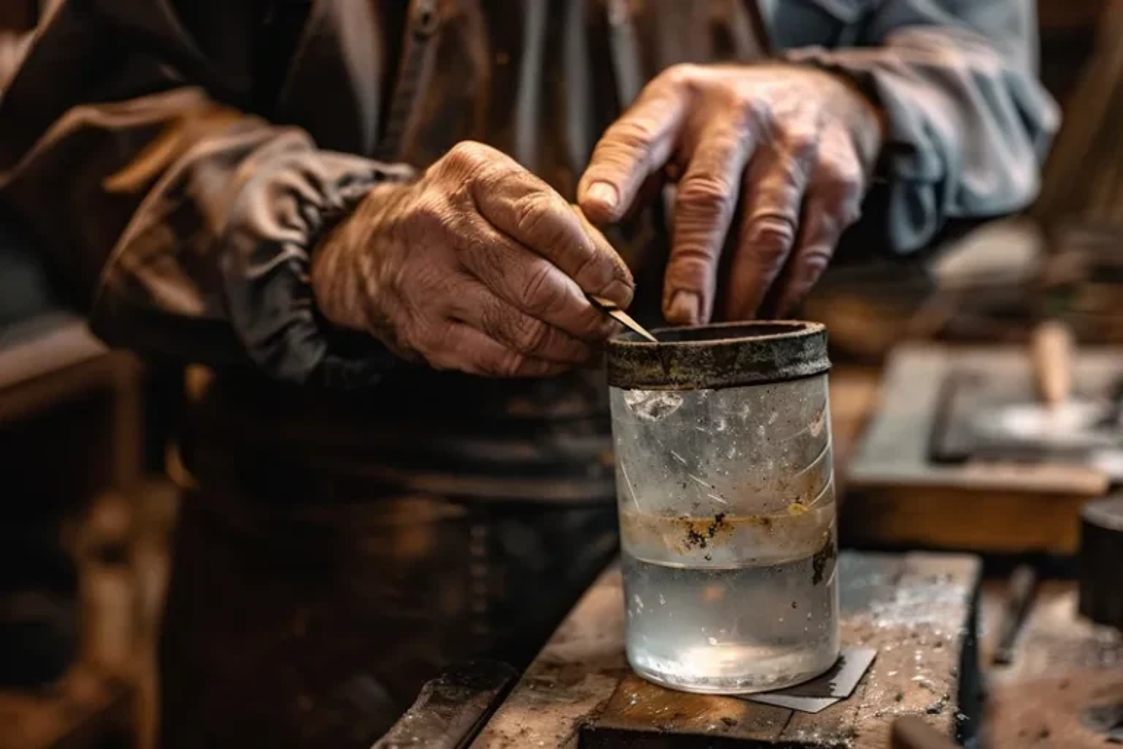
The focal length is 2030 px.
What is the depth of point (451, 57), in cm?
100.8
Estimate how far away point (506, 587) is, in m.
1.04
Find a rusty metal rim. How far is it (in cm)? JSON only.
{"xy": [720, 356], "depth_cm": 78.5}
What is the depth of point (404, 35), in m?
1.02
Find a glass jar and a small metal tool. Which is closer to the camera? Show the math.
Glass jar: at (726, 503), depth ~ 80.1 cm
Small metal tool: at (1015, 612), depth ~ 109.3 cm
Comparison: 80.1 < 109.3
Closer to the camera: glass jar
